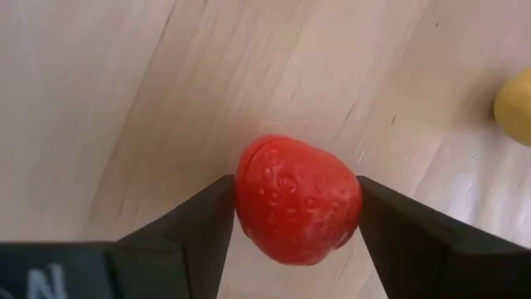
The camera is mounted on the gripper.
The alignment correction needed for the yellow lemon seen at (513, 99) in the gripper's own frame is 100 millimetres to the right and 34 millimetres up.
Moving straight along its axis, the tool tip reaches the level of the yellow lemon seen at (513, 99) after 24 millimetres.
